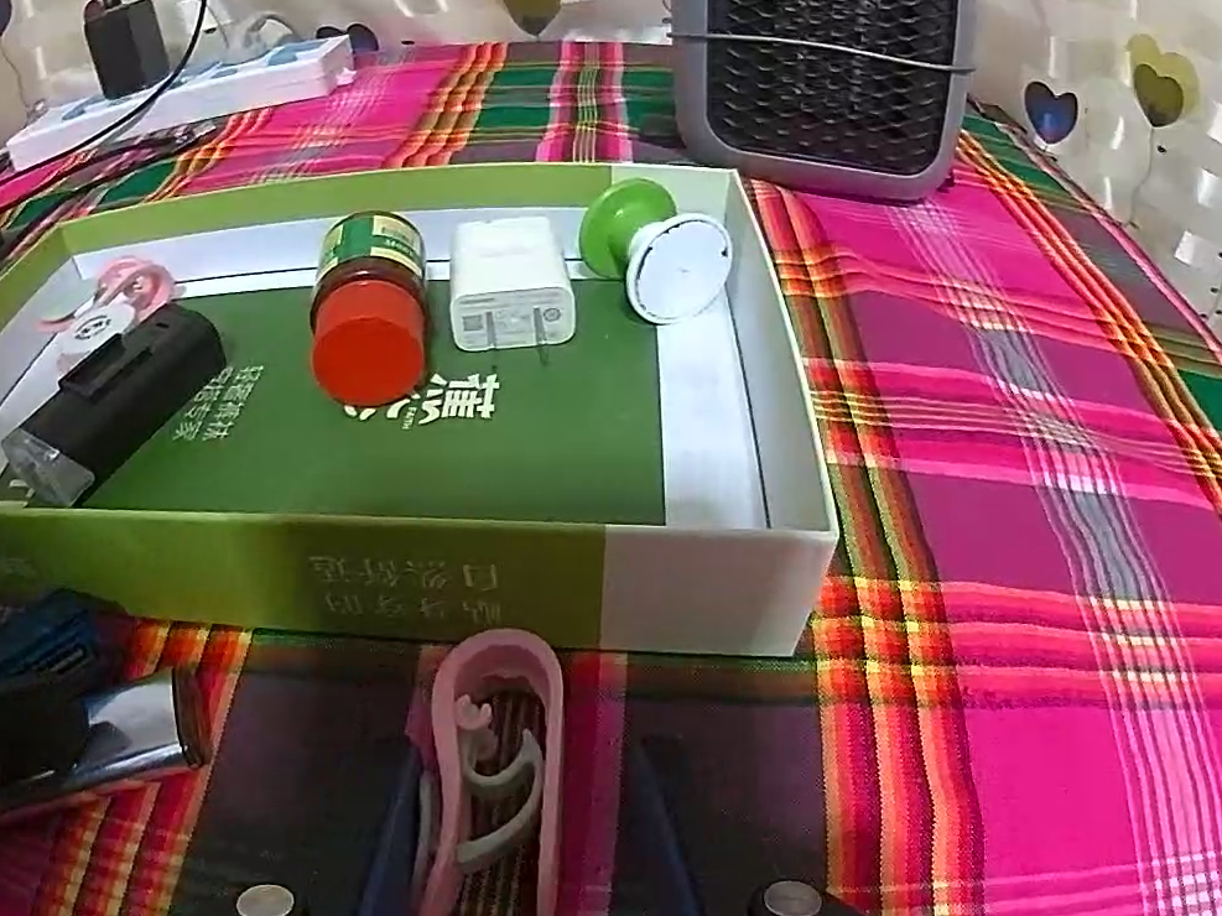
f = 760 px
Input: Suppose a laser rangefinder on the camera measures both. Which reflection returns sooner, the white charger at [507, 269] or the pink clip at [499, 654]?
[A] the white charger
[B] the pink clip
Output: B
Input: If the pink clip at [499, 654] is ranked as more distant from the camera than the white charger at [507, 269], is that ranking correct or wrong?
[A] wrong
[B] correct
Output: A
